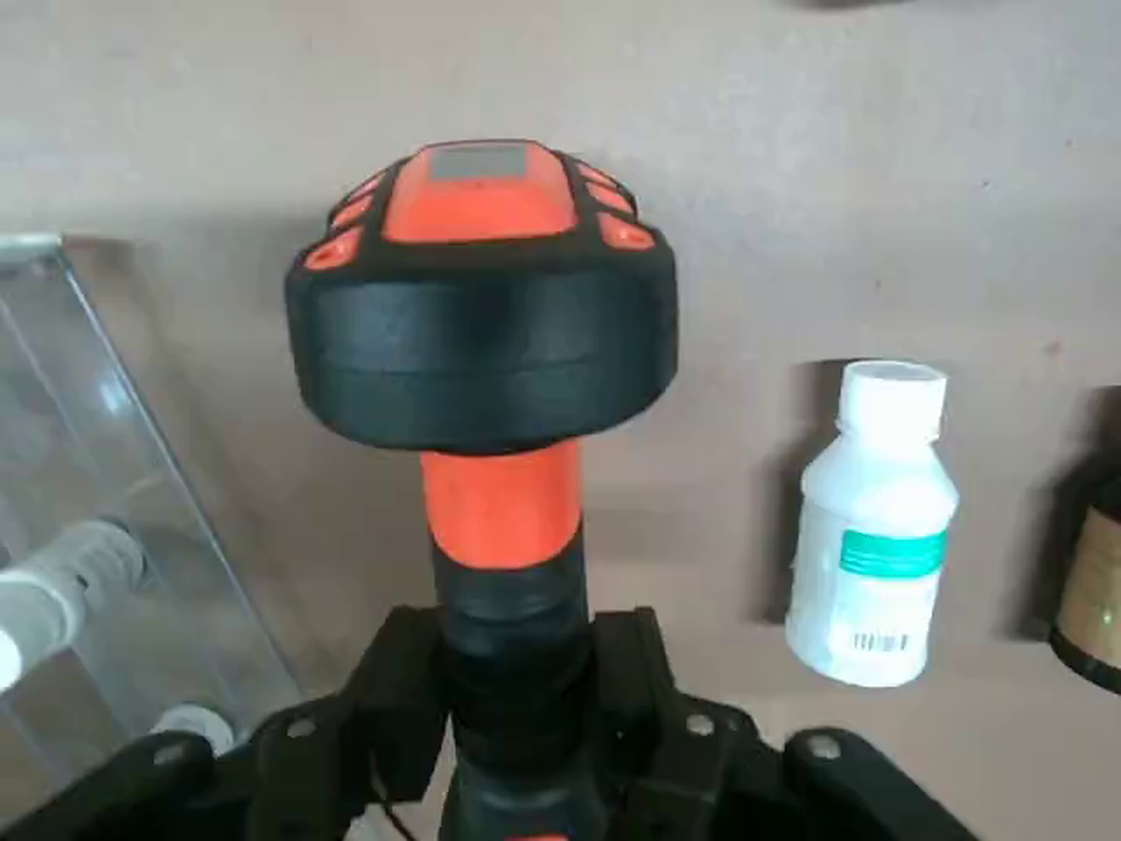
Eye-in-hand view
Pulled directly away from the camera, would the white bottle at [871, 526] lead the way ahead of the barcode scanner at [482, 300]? yes
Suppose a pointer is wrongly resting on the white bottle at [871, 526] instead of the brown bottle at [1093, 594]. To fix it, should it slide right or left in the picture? right
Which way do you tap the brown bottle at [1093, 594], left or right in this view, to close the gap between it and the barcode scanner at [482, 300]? left
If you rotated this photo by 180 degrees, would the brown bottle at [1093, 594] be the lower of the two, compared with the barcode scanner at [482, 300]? no
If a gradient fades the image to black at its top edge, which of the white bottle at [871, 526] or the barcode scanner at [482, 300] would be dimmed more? the barcode scanner
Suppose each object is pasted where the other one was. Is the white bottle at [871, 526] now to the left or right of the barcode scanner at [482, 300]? left
